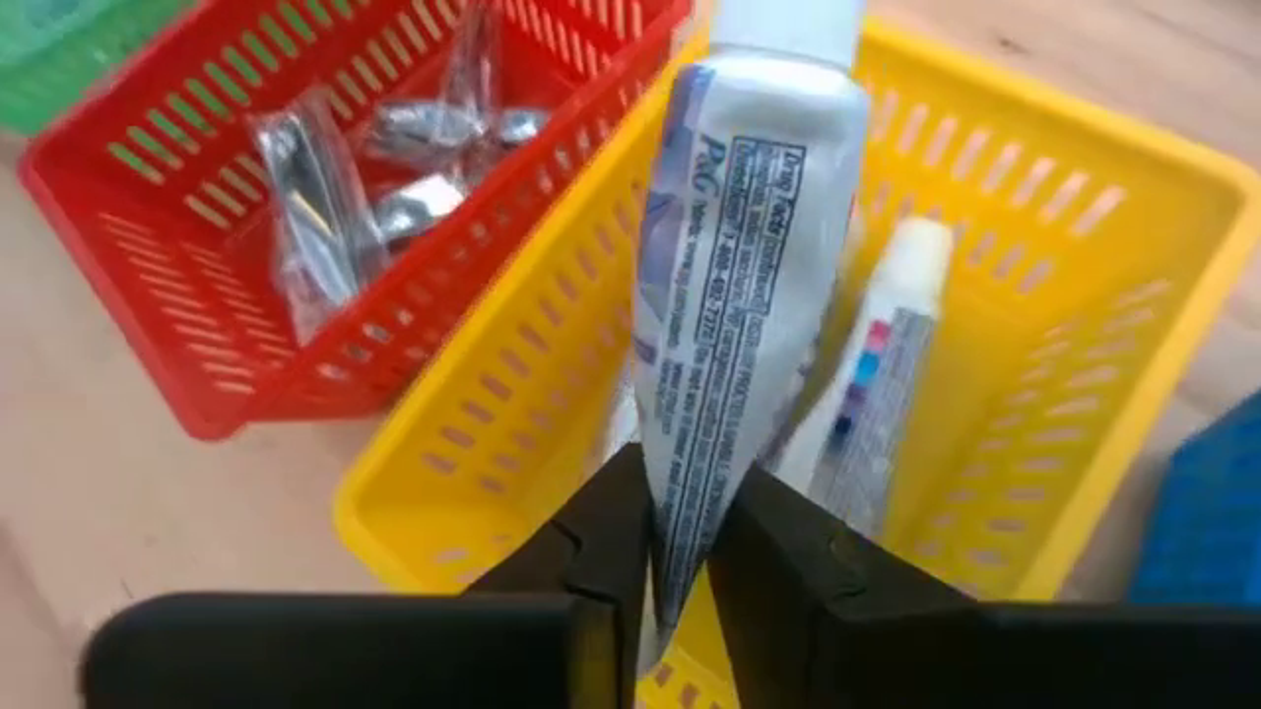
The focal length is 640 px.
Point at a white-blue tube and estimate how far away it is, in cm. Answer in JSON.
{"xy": [745, 257], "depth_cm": 7.5}
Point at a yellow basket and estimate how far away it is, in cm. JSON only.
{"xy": [1025, 235], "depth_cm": 15.2}
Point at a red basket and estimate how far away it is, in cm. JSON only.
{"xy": [198, 375], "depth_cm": 14.7}
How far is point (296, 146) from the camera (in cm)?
19.0
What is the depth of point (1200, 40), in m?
0.18
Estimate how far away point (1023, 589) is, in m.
0.10
